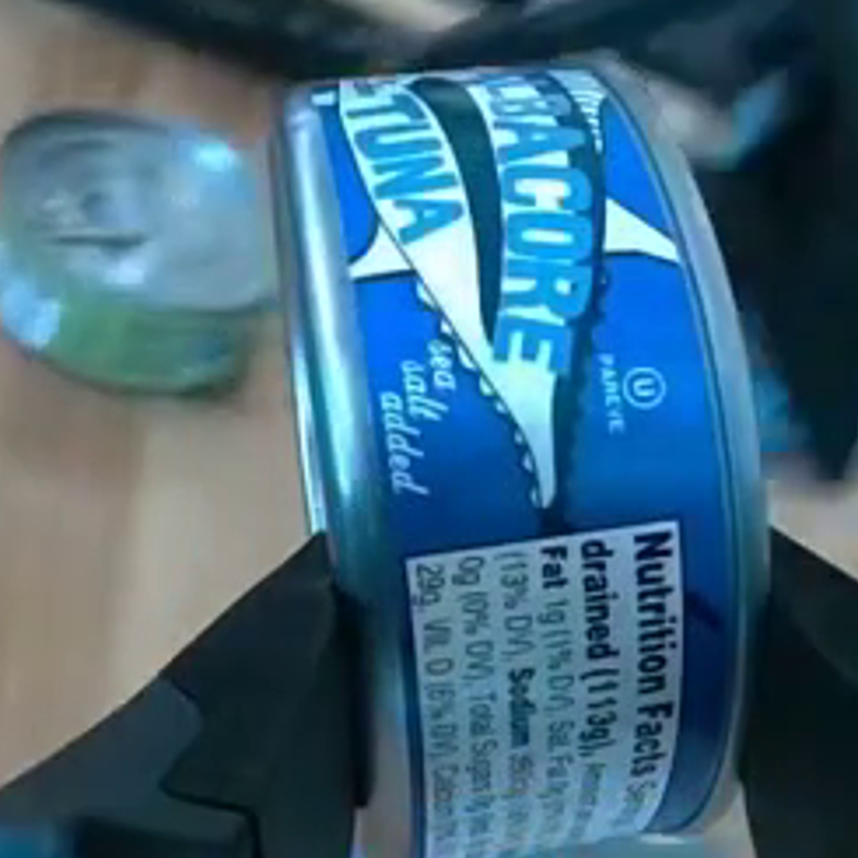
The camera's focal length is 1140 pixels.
Q1. Planning a pinch grasp on the blue-labelled tin: how wide is it?
A1. 3.6 cm.

Q2. Give me the depth of the blue-labelled tin.
A2. 8.7 cm.

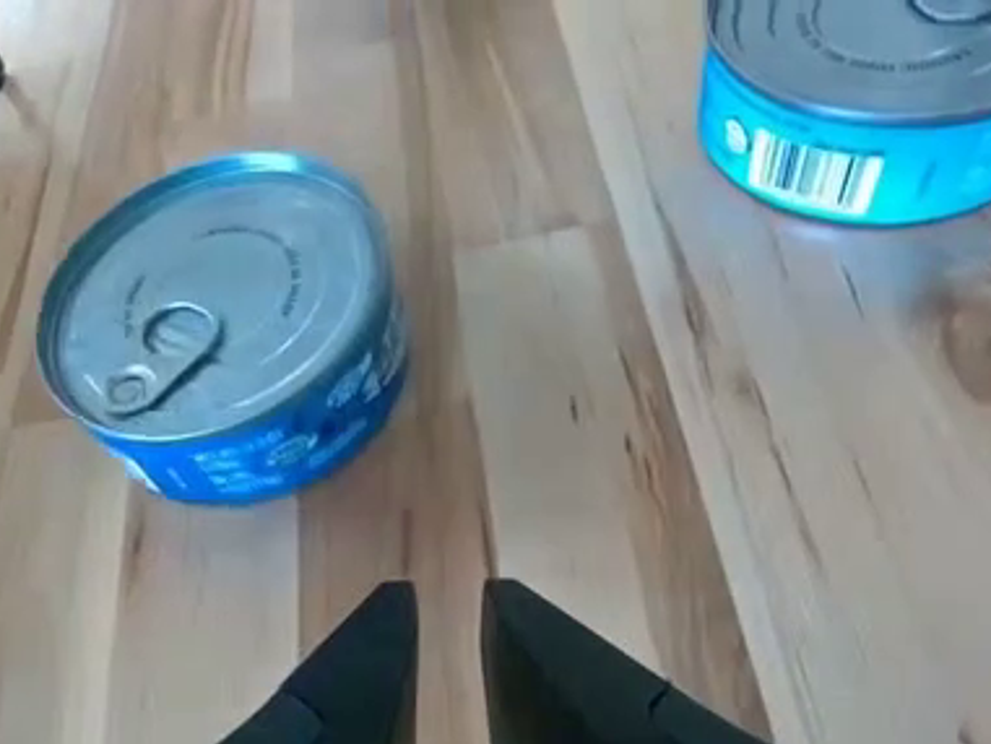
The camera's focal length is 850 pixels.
Q3. Planning a pinch grasp on the can: how wide is it?
A3. 7.8 cm.

Q4. Give me the depth of the can.
A4. 18.5 cm.

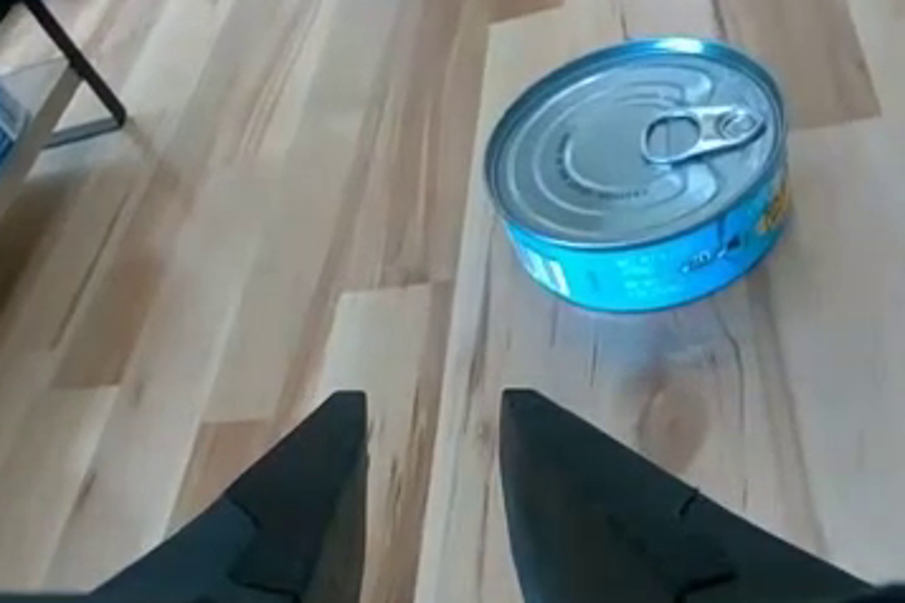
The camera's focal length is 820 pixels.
Q5. Planning a pinch grasp on the yellowfin tuna can: how wide is it?
A5. 8.1 cm.

Q6. Give me the depth of the yellowfin tuna can.
A6. 22.9 cm.

